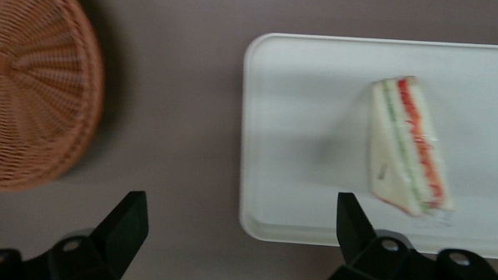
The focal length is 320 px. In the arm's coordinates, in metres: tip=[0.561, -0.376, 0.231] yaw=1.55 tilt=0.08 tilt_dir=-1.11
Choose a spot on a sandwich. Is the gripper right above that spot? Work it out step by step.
Sandwich: at (410, 146)
Spot straight below the gripper: (270, 98)
Offset right in the picture ≈ 0.141 m
Offset up in the picture ≈ -0.032 m
Picture right, in the arm's axes = (cos(yaw), sin(yaw)) = (cos(1.55), sin(1.55)) = (0.021, 1.000)
Picture up, in the arm's axes = (-sin(yaw), cos(yaw)) = (-1.000, 0.021)
Move = offset right × picture right + offset up × picture up = 0.141 × (0.021, 1.000) + (-0.032) × (-1.000, 0.021) = (0.035, 0.140) m
Target = tip + move = (0.561, -0.376) + (0.035, 0.140) = (0.596, -0.236) m
Length of the move = √(0.035² + 0.140²) = 0.144 m
Lined up (within 0.02 m)? 0.144 ≥ 0.02, so no
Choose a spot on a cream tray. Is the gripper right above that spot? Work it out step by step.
Cream tray: at (300, 137)
Spot straight below the gripper: (270, 98)
Offset right in the picture ≈ 0.036 m
Offset up in the picture ≈ -0.049 m
Picture right, in the arm's axes = (cos(yaw), sin(yaw)) = (cos(1.55), sin(1.55)) = (0.021, 1.000)
Picture up, in the arm's axes = (-sin(yaw), cos(yaw)) = (-1.000, 0.021)
Move = offset right × picture right + offset up × picture up = 0.036 × (0.021, 1.000) + (-0.049) × (-1.000, 0.021) = (0.050, 0.035) m
Target = tip + move = (0.561, -0.376) + (0.050, 0.035) = (0.611, -0.341) m
Length of the move = √(0.050² + 0.035²) = 0.061 m
Lined up (within 0.02 m)? 0.061 ≥ 0.02, so no
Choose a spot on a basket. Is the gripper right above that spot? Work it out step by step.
Basket: at (42, 97)
Spot straight below the gripper: (270, 98)
Offset right in the picture ≈ -0.277 m
Offset up in the picture ≈ 0.004 m
Picture right, in the arm's axes = (cos(yaw), sin(yaw)) = (cos(1.55), sin(1.55)) = (0.021, 1.000)
Picture up, in the arm's axes = (-sin(yaw), cos(yaw)) = (-1.000, 0.021)
Move = offset right × picture right + offset up × picture up = -0.277 × (0.021, 1.000) + 0.004 × (-1.000, 0.021) = (-0.010, -0.277) m
Target = tip + move = (0.561, -0.376) + (-0.010, -0.277) = (0.551, -0.653) m
Length of the move = √((-0.010)² + (-0.277)²) = 0.277 m
Lined up (within 0.02 m)? 0.277 ≥ 0.02, so no
